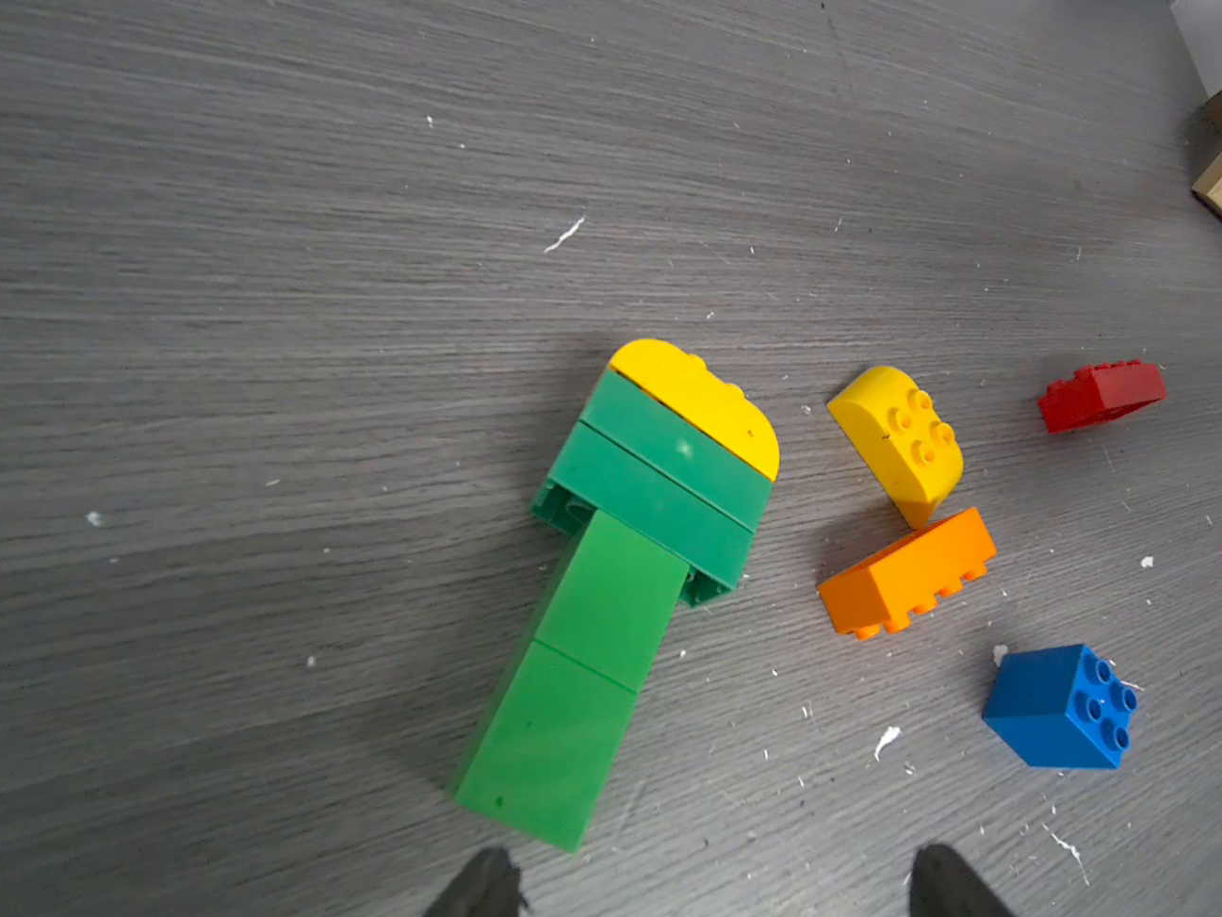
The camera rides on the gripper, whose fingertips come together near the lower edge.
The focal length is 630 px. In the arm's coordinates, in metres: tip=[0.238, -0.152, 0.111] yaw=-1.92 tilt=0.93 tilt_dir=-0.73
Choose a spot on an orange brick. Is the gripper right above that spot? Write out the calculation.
Orange brick: at (897, 583)
Going straight down, the gripper lands at: (582, 851)
Offset right in the picture ≈ 0.106 m
Offset up in the picture ≈ 0.075 m
Picture right, in the arm's axes = (cos(yaw), sin(yaw)) = (cos(-1.92), sin(-1.92)) = (-0.342, -0.940)
Picture up, in the arm's axes = (-sin(yaw), cos(yaw)) = (0.940, -0.342)
Move = offset right × picture right + offset up × picture up = 0.106 × (-0.342, -0.940) + 0.075 × (0.940, -0.342) = (0.034, -0.125) m
New position = tip + move = (0.238, -0.152) + (0.034, -0.125) = (0.272, -0.277) m
Distance to move = √(0.034² + (-0.125)²) = 0.130 m
Lined up (within 0.02 m)? 0.130 ≥ 0.02, so no
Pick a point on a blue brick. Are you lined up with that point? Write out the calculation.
Blue brick: at (1060, 709)
Going straight down, the gripper lands at: (582, 851)
Offset right in the picture ≈ 0.177 m
Offset up in the picture ≈ 0.039 m
Picture right, in the arm's axes = (cos(yaw), sin(yaw)) = (cos(-1.92), sin(-1.92)) = (-0.342, -0.940)
Picture up, in the arm's axes = (-sin(yaw), cos(yaw)) = (0.940, -0.342)
Move = offset right × picture right + offset up × picture up = 0.177 × (-0.342, -0.940) + 0.039 × (0.940, -0.342) = (-0.024, -0.180) m
New position = tip + move = (0.238, -0.152) + (-0.024, -0.180) = (0.214, -0.332) m
Distance to move = √((-0.024)² + (-0.180)²) = 0.182 m
Lined up (within 0.02 m)? 0.182 ≥ 0.02, so no
